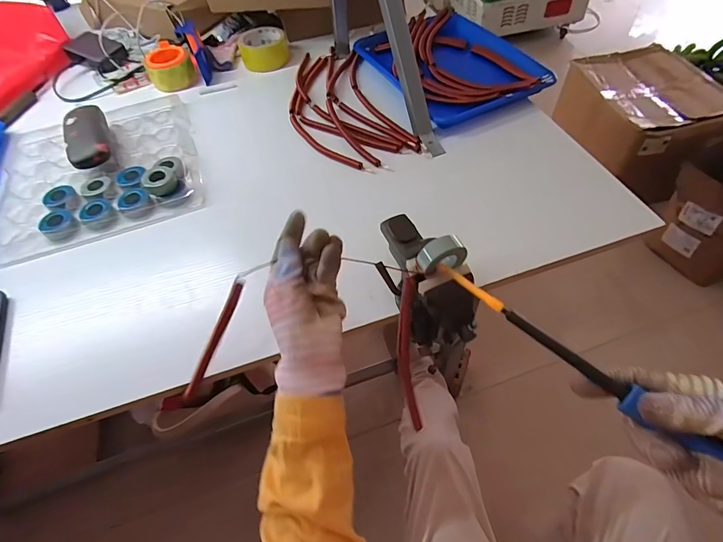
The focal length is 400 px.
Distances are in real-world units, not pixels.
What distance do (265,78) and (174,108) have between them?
0.18 metres

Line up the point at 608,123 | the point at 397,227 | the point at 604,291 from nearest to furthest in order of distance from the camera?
1. the point at 397,227
2. the point at 608,123
3. the point at 604,291

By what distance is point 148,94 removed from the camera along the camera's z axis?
77.0cm

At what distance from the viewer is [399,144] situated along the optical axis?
642mm

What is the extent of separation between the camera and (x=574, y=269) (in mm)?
1471

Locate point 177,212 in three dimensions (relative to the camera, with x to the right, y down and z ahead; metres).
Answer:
(-0.269, -0.086, 0.592)

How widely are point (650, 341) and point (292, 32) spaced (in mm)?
1443

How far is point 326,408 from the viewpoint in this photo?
0.35 m

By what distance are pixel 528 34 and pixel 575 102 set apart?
998 mm

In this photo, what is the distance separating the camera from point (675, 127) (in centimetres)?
121.1

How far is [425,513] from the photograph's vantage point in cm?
52.6

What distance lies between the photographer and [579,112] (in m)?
1.40

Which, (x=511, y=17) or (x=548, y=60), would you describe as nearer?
(x=511, y=17)

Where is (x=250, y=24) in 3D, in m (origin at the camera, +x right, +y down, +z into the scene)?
(-0.241, -0.533, 0.877)

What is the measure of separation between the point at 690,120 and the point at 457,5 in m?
1.43

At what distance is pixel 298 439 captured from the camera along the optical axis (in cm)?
33.1

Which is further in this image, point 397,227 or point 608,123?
point 608,123

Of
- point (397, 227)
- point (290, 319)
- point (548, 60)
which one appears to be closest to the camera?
point (290, 319)

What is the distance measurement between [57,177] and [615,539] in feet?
3.22

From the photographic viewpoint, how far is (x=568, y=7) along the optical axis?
201.0 cm

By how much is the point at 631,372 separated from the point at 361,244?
16.11 inches

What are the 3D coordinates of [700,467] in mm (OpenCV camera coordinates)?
(224, 130, 268)

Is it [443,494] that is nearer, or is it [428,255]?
[428,255]
